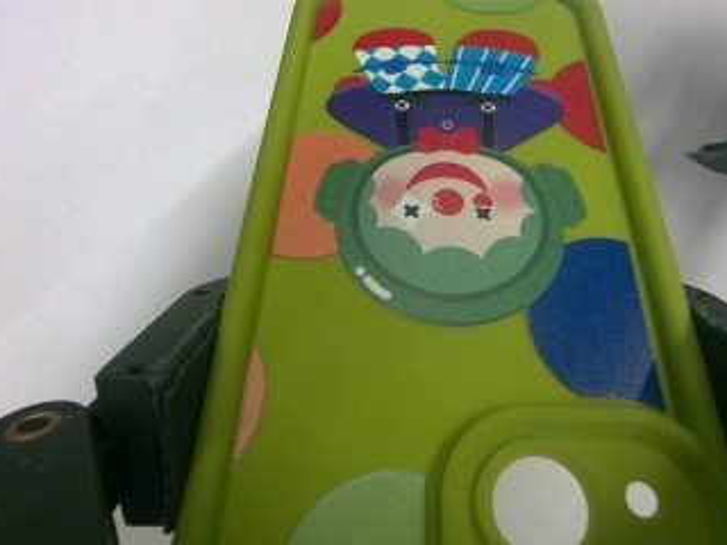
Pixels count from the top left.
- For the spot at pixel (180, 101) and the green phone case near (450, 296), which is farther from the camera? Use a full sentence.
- Depth comparison of the spot at pixel (180, 101) and the green phone case near (450, 296): the farther is the spot at pixel (180, 101).
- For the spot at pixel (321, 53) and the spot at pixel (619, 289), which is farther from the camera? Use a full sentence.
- Depth comparison of the spot at pixel (321, 53) and the spot at pixel (619, 289): the farther is the spot at pixel (321, 53).
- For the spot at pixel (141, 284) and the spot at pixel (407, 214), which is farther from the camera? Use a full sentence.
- Depth comparison of the spot at pixel (141, 284) and the spot at pixel (407, 214): the farther is the spot at pixel (141, 284).
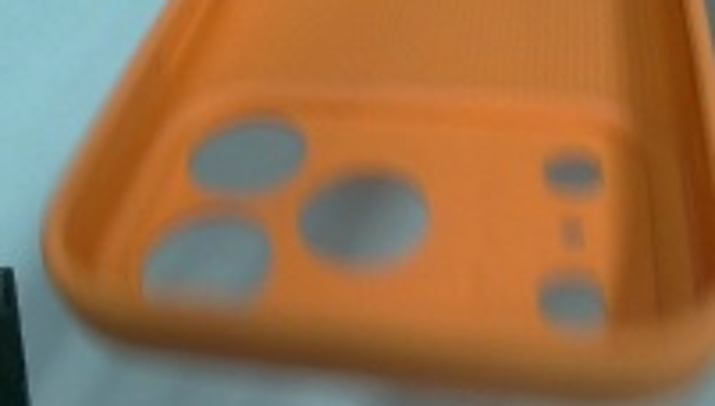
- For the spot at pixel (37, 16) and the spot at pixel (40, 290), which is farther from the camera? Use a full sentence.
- Depth comparison of the spot at pixel (37, 16) and the spot at pixel (40, 290): the farther is the spot at pixel (37, 16).
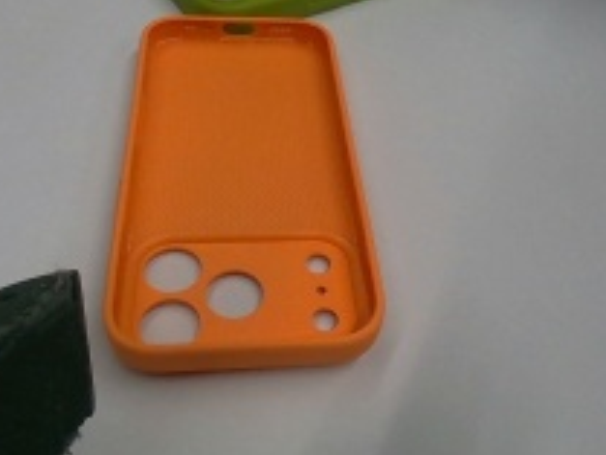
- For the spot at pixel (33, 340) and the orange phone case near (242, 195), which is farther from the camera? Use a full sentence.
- Depth comparison of the spot at pixel (33, 340) and the orange phone case near (242, 195): the farther is the orange phone case near (242, 195).
